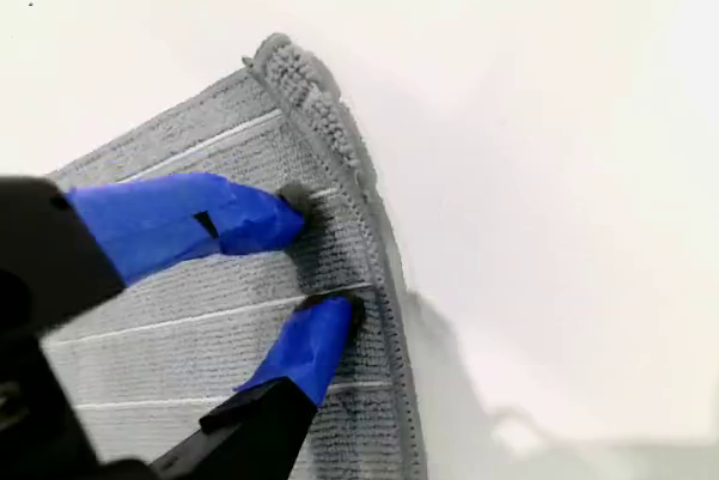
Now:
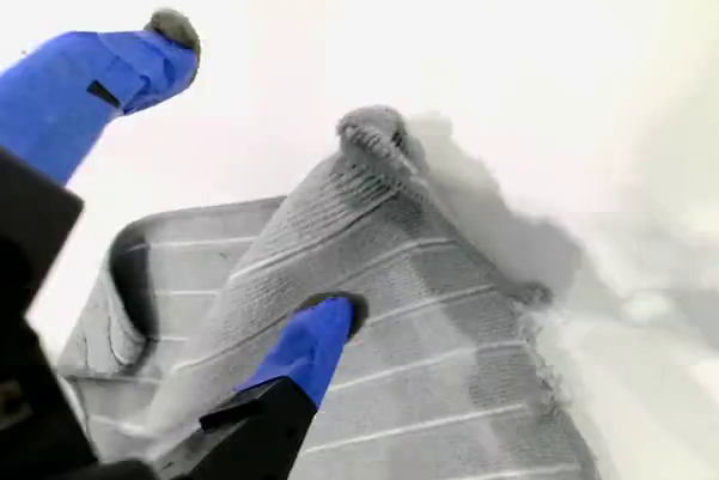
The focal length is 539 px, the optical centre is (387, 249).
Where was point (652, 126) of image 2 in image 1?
out of view
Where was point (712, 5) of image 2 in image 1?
out of view
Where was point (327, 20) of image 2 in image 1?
out of view
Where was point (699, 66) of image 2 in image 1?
out of view
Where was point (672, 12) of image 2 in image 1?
out of view
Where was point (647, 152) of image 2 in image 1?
out of view
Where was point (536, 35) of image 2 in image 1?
out of view
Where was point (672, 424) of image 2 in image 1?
out of view
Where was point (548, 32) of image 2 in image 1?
out of view
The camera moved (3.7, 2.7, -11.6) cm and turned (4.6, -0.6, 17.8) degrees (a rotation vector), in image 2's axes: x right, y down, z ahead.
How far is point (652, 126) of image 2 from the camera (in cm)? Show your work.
In image 1: out of view, so can't triangulate
Depth by eye ≈ 14.6 cm
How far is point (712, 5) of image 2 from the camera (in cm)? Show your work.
In image 1: out of view, so can't triangulate
Depth by eye ≈ 13.5 cm
